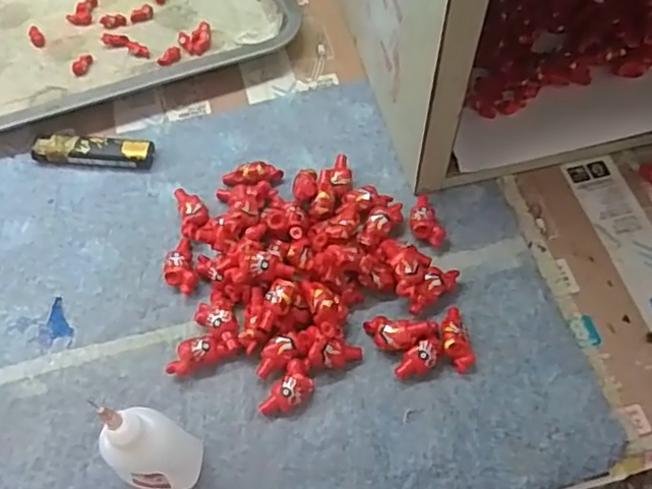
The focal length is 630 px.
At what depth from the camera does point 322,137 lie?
0.45 metres

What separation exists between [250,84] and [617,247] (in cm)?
27.8

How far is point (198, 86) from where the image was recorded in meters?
0.47

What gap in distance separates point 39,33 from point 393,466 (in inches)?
16.12

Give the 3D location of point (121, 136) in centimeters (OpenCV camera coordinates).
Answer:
(-14.2, -7.5, 44.5)

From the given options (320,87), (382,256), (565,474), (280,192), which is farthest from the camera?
(320,87)

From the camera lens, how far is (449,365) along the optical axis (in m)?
0.36

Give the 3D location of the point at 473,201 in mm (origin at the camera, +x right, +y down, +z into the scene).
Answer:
(97, -28, 418)

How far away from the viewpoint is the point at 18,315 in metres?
0.38

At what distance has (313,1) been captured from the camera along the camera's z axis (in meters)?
0.52

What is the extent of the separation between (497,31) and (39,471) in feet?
1.37

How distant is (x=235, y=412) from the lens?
351 millimetres

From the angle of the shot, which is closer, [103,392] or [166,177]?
[103,392]

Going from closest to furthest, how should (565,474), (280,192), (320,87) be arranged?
(565,474) → (280,192) → (320,87)

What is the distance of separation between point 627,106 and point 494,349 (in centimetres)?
20.2

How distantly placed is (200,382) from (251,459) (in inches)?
2.08

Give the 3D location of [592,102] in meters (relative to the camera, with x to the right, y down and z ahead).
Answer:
(0.183, -0.098, 0.437)

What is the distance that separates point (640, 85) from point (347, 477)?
13.02 inches

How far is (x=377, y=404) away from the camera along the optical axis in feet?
1.15

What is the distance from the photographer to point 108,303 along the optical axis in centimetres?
38.4

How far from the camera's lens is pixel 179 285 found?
0.38 meters

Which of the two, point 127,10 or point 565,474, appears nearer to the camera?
point 565,474

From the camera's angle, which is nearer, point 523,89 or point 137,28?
point 523,89
